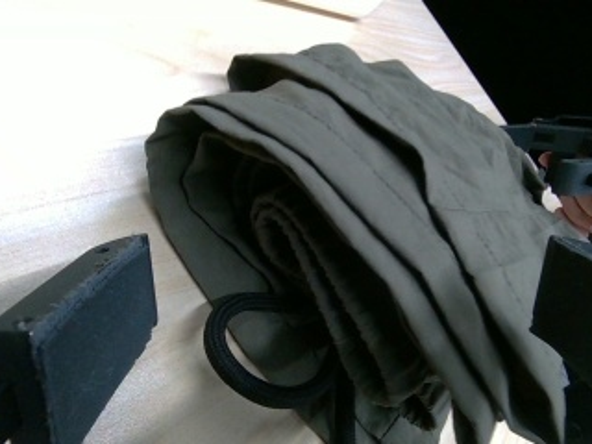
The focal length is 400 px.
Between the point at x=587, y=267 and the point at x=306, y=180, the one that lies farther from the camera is the point at x=306, y=180.
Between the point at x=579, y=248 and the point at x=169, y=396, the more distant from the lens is the point at x=169, y=396.
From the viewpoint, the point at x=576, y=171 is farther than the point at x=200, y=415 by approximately 13.9cm.
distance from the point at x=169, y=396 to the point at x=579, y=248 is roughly 10.3cm
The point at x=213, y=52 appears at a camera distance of 18.9cm.
